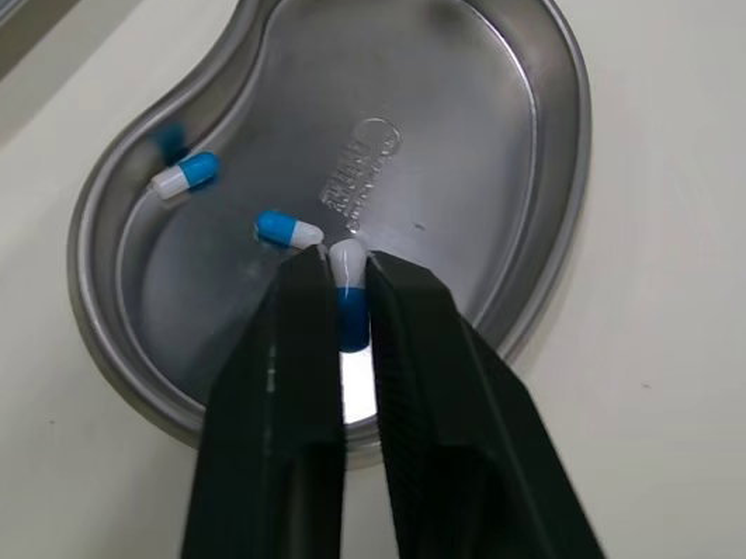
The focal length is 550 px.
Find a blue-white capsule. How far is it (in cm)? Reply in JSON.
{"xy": [349, 253], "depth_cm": 10.0}
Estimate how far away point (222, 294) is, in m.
0.148
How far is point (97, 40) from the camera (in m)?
0.171
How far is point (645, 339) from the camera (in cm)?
16.1
